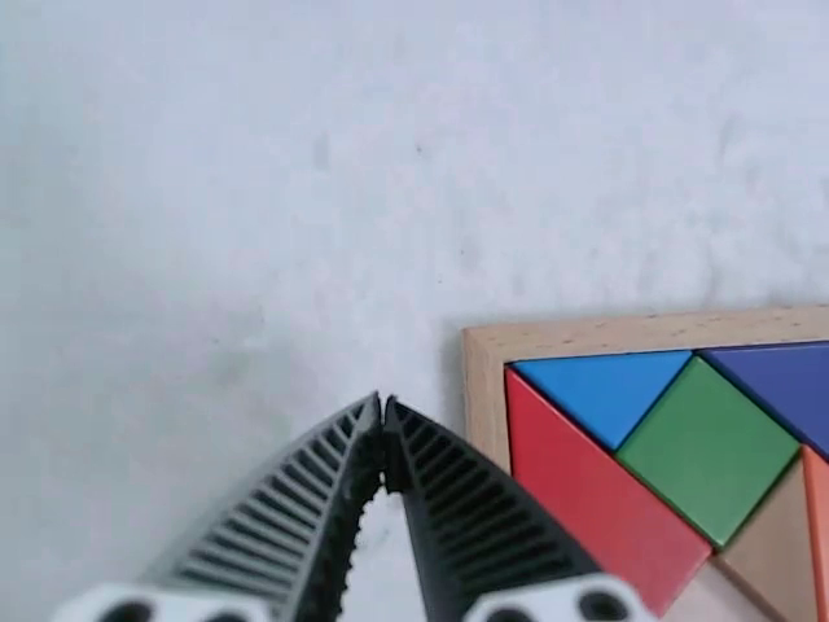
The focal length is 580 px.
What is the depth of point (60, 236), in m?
0.16
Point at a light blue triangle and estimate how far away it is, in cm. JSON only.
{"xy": [605, 391], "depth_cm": 14.9}
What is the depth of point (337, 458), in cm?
10.2
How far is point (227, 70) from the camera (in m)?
0.17
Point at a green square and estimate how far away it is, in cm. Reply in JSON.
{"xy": [706, 450], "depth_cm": 14.7}
